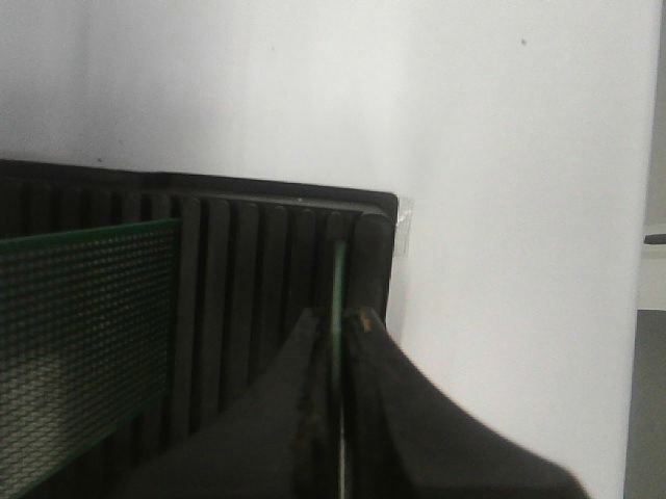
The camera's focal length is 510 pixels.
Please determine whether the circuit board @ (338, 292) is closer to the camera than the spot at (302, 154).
yes
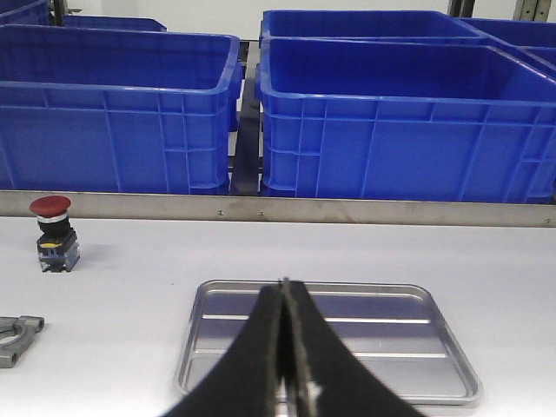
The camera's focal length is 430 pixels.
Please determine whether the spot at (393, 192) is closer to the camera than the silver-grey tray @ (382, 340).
no
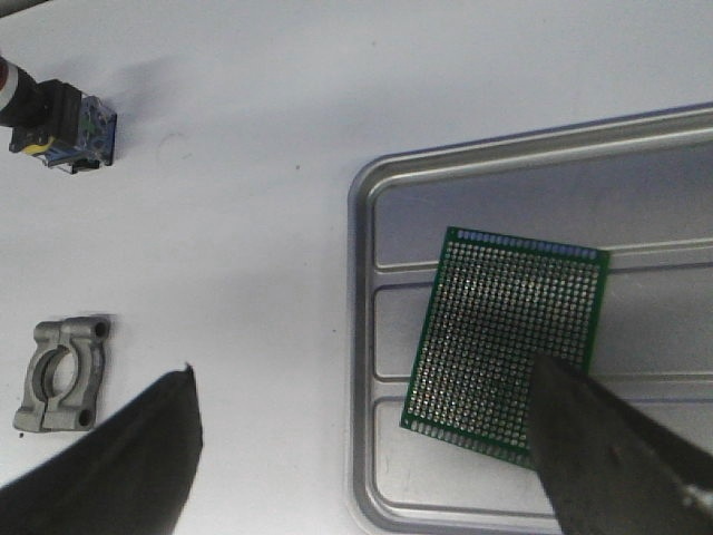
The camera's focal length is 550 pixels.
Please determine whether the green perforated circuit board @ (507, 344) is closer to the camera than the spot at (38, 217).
yes
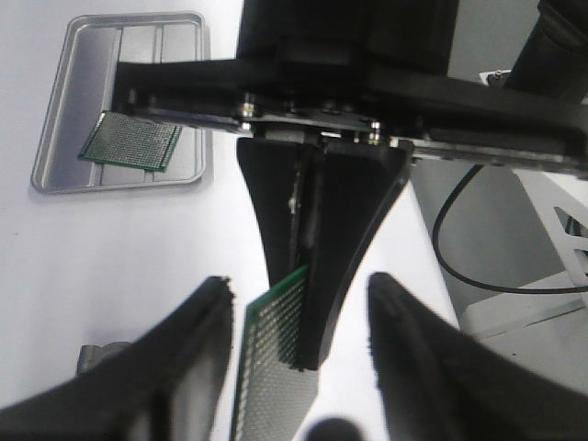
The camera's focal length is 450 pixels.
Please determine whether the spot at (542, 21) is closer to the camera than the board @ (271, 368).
no
